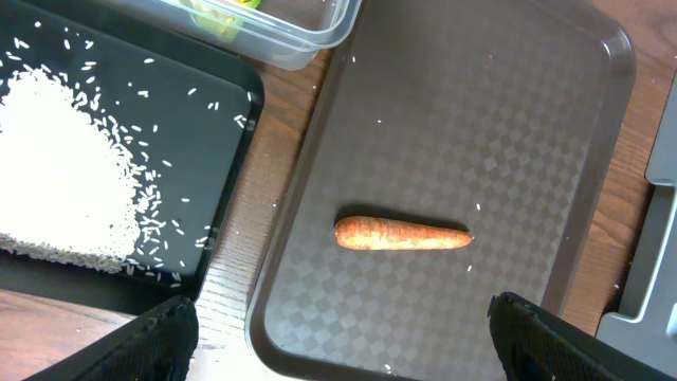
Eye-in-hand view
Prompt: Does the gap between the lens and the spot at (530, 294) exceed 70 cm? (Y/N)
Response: N

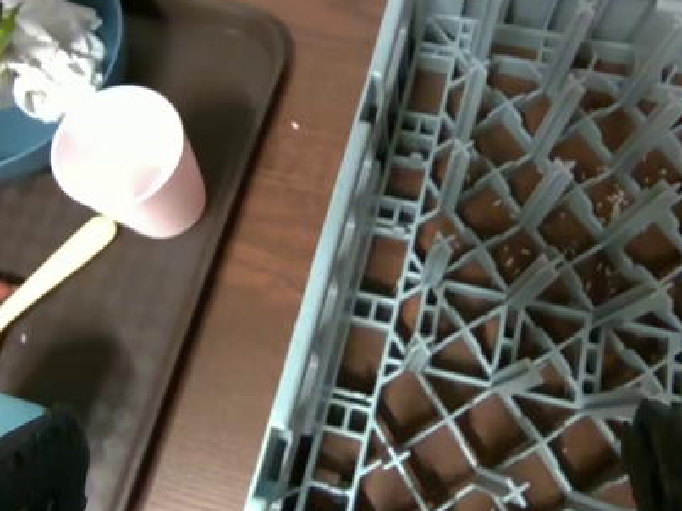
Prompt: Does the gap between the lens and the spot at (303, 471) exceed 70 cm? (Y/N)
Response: N

